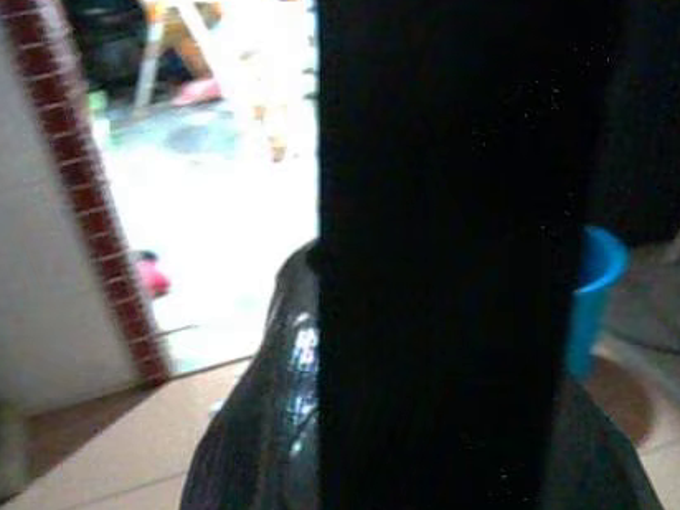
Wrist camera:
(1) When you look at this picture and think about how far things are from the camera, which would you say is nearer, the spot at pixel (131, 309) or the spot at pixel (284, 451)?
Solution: The spot at pixel (284, 451)
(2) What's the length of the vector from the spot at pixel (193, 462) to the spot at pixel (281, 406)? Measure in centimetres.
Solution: 1.3 cm
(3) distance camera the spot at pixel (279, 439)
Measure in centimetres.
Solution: 6.2 cm
